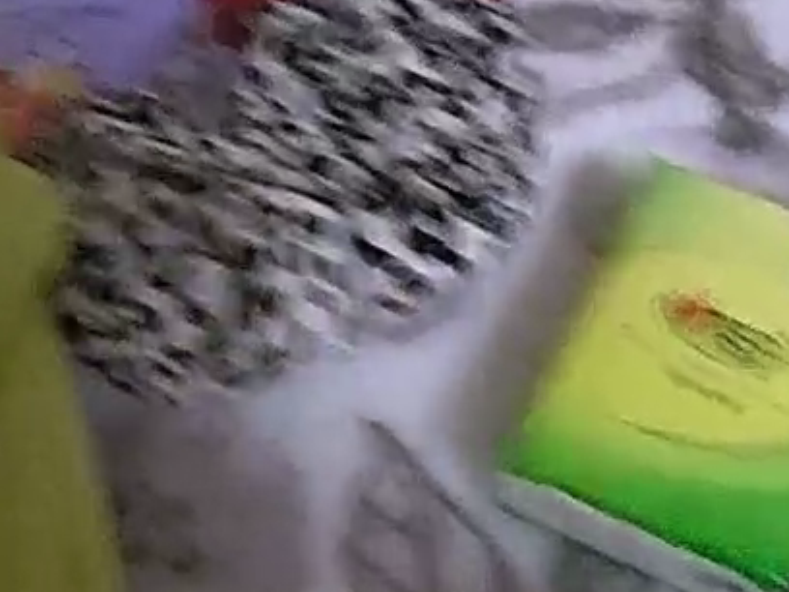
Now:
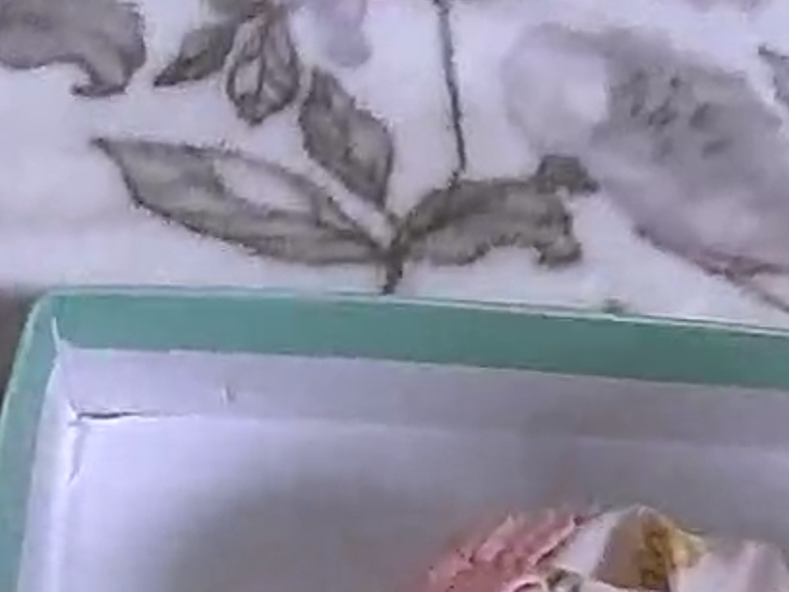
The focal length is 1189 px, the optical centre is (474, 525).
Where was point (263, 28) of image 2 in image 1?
out of view
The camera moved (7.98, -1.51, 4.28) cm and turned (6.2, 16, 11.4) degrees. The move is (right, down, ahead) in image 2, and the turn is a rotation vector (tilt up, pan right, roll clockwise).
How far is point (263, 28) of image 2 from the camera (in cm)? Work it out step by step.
Match in image 1: out of view, so can't triangulate
Estimated depth ≈ 23.6 cm
